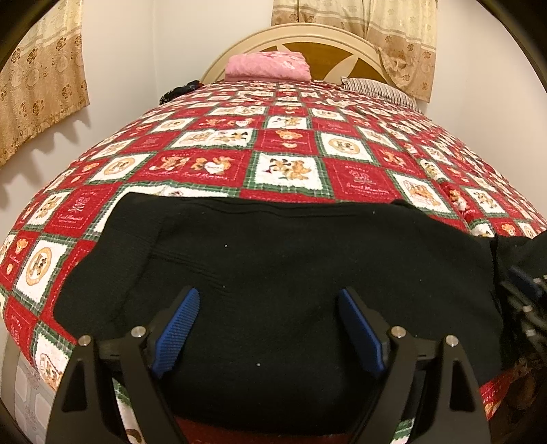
Input: Would the spot at (176, 332) be more than 0.2m from the camera in this shot? Answer in JSON.
Output: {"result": false}
Input: Work out how far the spot at (389, 305) is from the camera's viewpoint. Answer in metres. Answer in JSON.
Output: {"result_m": 0.105}
Input: Which one is more distant from the lens: the spot at (177, 340) or the spot at (444, 180)? Answer in JSON.
Output: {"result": "spot at (444, 180)"}
Input: Is the spot at (386, 207) nearer than 0.08m to the camera or not? Answer in JSON.
Output: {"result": false}
Input: The spot at (114, 247) is how far from the camera? Answer in metres. Answer in JSON.
Output: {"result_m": 0.120}
